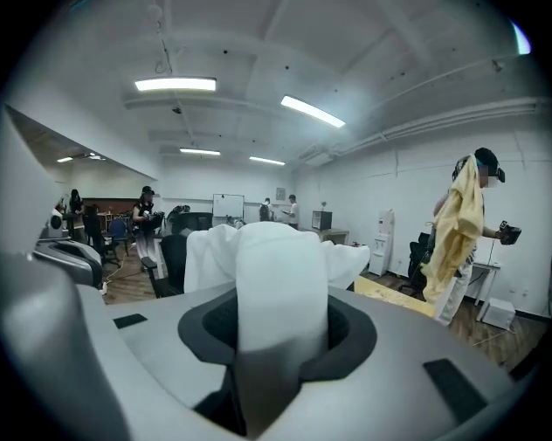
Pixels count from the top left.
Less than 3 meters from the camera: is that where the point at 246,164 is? nope
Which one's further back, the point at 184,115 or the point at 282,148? the point at 282,148
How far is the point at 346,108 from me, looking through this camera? 2.43 meters
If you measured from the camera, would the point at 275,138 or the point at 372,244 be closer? the point at 372,244
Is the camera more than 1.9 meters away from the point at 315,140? yep
